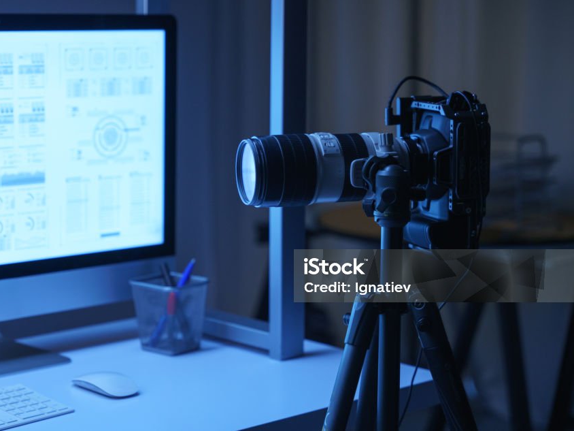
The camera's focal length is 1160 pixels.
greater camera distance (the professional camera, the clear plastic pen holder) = The clear plastic pen holder
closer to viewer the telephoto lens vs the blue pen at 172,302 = The telephoto lens
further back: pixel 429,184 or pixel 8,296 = Pixel 8,296
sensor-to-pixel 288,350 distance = 1.48 m
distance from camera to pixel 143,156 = 1.54 m
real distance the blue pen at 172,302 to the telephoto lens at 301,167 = 0.32 m
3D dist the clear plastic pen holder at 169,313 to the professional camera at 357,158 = 0.36 m
